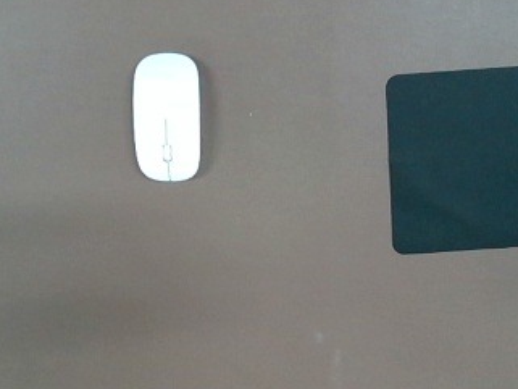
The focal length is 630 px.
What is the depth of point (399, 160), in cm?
55.7
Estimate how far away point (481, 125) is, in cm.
55.0
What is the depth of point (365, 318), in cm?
58.3
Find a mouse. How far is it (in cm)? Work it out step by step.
Position in the image: (168, 115)
Opposite edges: (167, 54), (167, 181)
Size in pixels = 181 - 54 = 127 px
Physical size ≈ 11.1 cm
Depth = focal length × physical size / size in pixels = 630 × 11.1 / 127 = 55.1 cm
